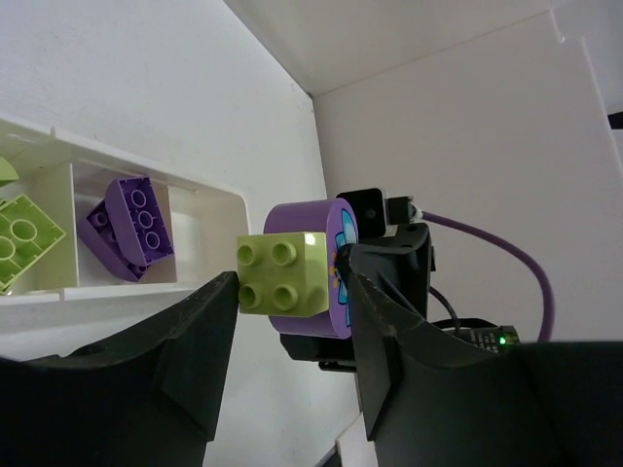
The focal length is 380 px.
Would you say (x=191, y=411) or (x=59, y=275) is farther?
(x=59, y=275)

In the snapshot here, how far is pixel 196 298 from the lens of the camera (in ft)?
0.37

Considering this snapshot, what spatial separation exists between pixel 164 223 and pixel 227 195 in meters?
0.09

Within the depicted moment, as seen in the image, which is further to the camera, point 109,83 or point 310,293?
point 109,83

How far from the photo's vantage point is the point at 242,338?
443 mm

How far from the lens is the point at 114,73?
0.34 meters

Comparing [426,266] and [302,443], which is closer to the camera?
[426,266]

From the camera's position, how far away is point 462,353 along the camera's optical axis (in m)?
0.07

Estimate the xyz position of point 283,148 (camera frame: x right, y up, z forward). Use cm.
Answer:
(-5.2, 15.7, 66.1)

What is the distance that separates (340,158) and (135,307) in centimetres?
64.8

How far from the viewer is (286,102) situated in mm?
718

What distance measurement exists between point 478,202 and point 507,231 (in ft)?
0.25

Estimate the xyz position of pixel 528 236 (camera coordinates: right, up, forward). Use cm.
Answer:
(40.1, 0.4, 70.7)

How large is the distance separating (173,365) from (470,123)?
2.682ft

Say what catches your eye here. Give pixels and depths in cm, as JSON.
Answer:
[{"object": "green brick", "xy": [280, 274], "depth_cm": 14.3}, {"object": "tray", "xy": [146, 163], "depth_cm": 27.5}]

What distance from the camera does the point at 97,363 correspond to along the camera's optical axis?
0.06 meters

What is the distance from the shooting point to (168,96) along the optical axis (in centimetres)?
40.7

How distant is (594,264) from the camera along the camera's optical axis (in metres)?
0.67
